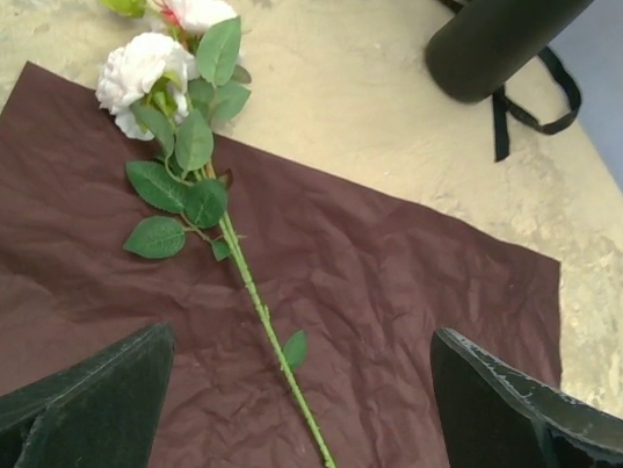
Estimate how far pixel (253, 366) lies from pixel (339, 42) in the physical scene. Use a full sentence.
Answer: distance from pixel (339, 42) to pixel (253, 366) is roughly 35.4 cm
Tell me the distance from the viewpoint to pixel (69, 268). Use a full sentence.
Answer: The camera sees pixel (69, 268) at a depth of 34.1 cm.
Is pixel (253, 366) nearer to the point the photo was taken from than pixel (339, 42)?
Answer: Yep.
